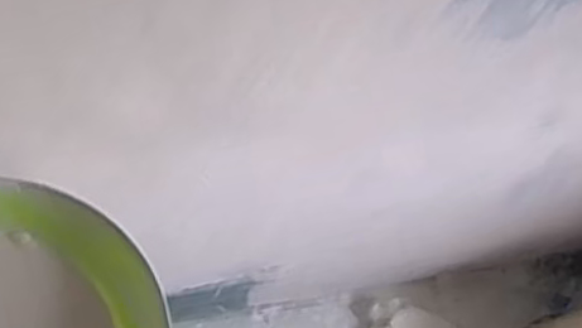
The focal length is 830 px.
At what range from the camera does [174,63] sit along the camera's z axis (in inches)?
27.14

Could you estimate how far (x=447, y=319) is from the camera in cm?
178.6

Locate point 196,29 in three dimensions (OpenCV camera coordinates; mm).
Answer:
(-73, -104, 645)

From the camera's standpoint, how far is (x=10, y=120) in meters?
0.708

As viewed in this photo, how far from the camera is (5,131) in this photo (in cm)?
71.9

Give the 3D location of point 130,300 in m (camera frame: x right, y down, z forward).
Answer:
(-0.098, 0.084, 0.512)

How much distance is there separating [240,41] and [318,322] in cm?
114.1

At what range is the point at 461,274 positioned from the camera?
1808 millimetres

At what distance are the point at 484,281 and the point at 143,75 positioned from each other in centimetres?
126.7

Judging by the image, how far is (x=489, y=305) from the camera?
1.791m

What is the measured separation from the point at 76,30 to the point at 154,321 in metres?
0.239

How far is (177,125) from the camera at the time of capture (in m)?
0.799

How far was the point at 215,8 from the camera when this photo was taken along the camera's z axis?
0.620m

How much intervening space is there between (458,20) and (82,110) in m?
0.341

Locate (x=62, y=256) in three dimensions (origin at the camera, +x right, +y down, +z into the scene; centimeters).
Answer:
(-14.5, 5.9, 53.3)

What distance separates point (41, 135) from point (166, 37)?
174 mm

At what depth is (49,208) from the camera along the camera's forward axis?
527 millimetres
